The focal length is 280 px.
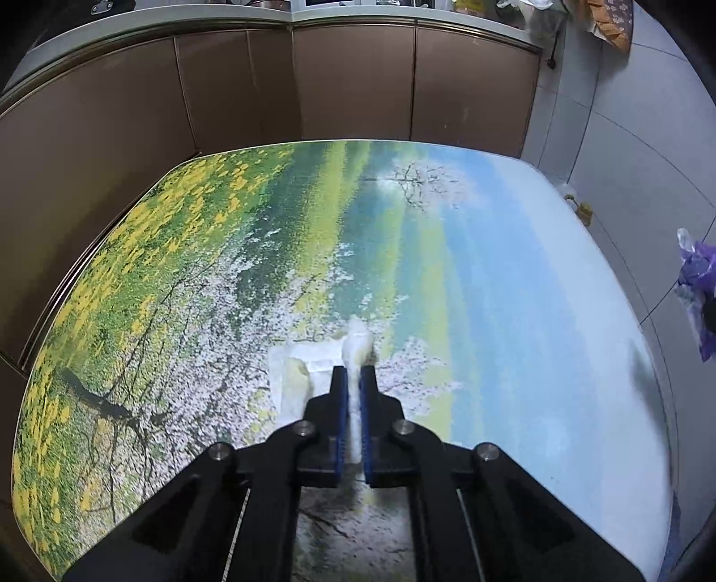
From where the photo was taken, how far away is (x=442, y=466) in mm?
61

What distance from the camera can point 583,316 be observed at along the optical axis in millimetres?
153

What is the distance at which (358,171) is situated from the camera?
277mm

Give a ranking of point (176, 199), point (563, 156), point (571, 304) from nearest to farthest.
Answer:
point (571, 304) → point (176, 199) → point (563, 156)

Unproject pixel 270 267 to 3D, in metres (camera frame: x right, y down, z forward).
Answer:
(-0.060, -0.025, 0.188)

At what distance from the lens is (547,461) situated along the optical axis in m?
0.099

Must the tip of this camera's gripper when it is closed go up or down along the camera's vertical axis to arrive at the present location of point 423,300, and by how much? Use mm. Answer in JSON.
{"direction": "up", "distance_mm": 36}

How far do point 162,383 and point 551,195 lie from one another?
42.7 centimetres

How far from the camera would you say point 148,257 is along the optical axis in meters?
0.207

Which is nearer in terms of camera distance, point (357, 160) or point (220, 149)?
point (357, 160)

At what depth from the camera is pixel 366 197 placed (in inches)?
9.55

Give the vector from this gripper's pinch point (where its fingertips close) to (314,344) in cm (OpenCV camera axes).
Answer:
(-2.2, -1.1, 1.9)

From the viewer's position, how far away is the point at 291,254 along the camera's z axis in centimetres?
19.6

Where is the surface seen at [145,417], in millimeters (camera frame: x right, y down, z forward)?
(-124, 69, 117)

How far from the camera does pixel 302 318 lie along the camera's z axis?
0.160 m

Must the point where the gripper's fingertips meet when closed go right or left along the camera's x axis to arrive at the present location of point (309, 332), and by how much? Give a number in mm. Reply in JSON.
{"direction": "left", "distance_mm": 25}

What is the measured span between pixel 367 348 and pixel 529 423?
0.326 feet

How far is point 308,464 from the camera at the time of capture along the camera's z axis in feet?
0.224

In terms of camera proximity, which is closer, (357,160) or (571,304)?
(571,304)

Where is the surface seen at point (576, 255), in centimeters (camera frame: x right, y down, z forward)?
(20.9, -4.3, 19.4)

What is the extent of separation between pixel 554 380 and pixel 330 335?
13.7 centimetres

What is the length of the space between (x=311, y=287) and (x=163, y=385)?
0.115 meters

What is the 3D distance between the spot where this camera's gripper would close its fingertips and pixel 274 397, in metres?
0.043

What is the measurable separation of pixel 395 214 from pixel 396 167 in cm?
9.9

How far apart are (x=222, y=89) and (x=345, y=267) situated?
2.188ft

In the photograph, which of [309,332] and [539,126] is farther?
[539,126]

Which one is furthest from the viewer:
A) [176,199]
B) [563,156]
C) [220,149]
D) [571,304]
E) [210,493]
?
[563,156]
